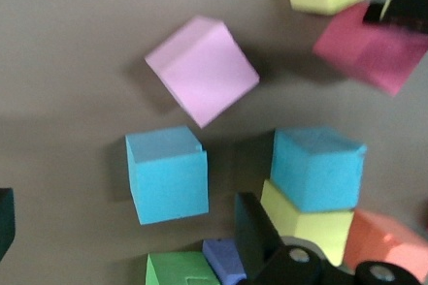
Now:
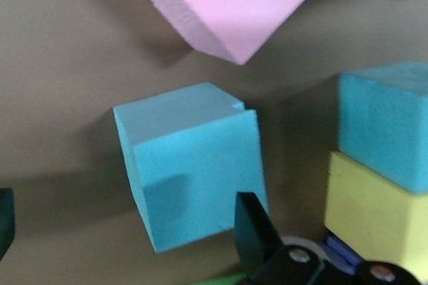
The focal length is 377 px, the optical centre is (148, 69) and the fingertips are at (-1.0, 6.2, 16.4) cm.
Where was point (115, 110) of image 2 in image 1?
[127, 137]
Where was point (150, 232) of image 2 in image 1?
[139, 212]
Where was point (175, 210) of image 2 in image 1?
[154, 202]
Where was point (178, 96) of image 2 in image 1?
[166, 134]
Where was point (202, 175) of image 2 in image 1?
[173, 185]
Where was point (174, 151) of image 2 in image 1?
[157, 169]
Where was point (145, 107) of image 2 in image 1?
[144, 138]
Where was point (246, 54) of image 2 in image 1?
[204, 122]
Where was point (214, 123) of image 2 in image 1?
[182, 156]
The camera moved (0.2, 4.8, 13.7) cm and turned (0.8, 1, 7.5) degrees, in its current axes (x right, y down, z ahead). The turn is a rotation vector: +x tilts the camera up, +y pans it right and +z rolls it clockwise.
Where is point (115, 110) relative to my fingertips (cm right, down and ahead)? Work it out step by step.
Match in image 1: (127, 137)
Lens distortion: small
Without the rotation = (127, 137) rotated by (-0.8, -1, -7.5) degrees = (130, 145)
Shift in y = 145 - 110 = 35 px
Pixels from centre = 145 - 69 = 76 px
Depth = (focal length * move down - pixels from centre * move ahead) / shift = (377 * 4.8 - 76 * 13.7) / 35 = (1809.6 - 1041.2) / 35 = 768.4 / 35 = 22.0 cm
Right of the camera = (x - centre x) * depth / focal length = (115 - 148) * 22.0 / 377 = -1.9 cm
Down from the camera = (y - centre y) * depth / focal length = (110 - 69) * 22.0 / 377 = 2.4 cm
Offset = (right, down, depth) - fingertips = (-1.9, 2.4, 22.0) - (-1.0, 6.2, 16.4) = (-0.9, -3.8, 5.6) cm
Between the fingers? no
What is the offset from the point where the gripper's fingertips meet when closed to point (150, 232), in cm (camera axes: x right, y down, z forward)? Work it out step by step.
Match in image 1: (139, 212)
Lens distortion: small, but the parallax is too slight for a reliable depth
Estimated depth ~ 18.0 cm
Right of the camera = (x - centre x) * depth / focal length = (150 - 148) * 18.0 / 377 = 0.1 cm
Down from the camera = (y - centre y) * depth / focal length = (232 - 69) * 18.0 / 377 = 7.8 cm
Offset = (right, down, depth) - fingertips = (0.1, 7.8, 18.0) - (-1.0, 6.2, 16.4) = (1.1, 1.6, 1.6) cm
Between the fingers? maybe
